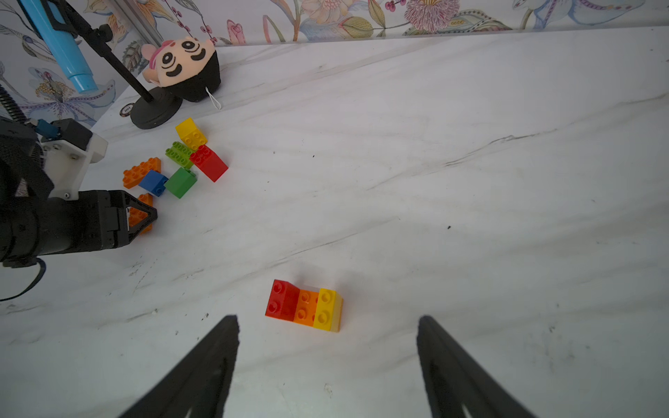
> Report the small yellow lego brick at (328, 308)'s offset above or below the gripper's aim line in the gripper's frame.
Move the gripper 89 millimeters down.
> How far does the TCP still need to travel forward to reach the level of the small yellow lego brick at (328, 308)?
87 millimeters ahead.
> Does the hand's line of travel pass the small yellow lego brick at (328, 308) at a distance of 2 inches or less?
no
